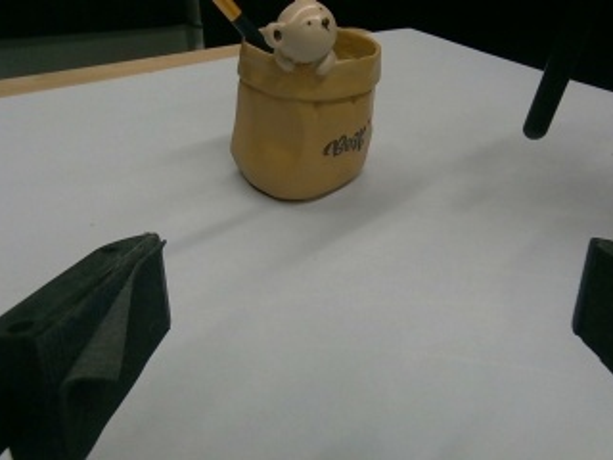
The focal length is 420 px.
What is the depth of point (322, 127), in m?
0.215
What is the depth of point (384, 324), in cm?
17.7
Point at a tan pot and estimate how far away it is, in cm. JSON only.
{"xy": [303, 115], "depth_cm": 20.8}
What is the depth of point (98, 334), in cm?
6.5
